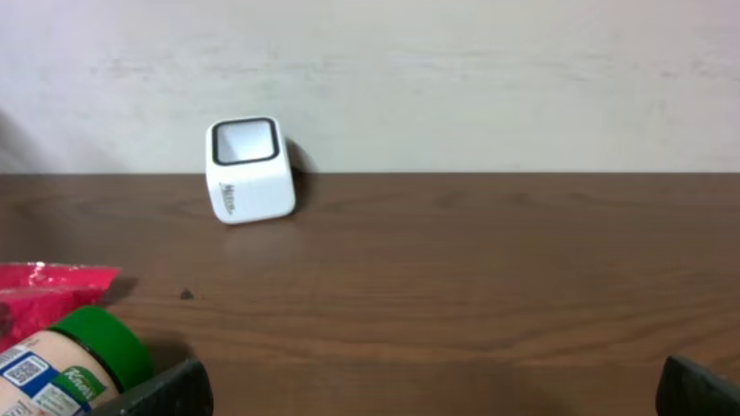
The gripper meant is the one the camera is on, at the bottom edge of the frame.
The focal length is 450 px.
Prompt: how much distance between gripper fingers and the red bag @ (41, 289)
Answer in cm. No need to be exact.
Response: 39

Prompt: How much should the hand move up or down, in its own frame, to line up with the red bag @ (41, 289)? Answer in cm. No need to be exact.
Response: down 11

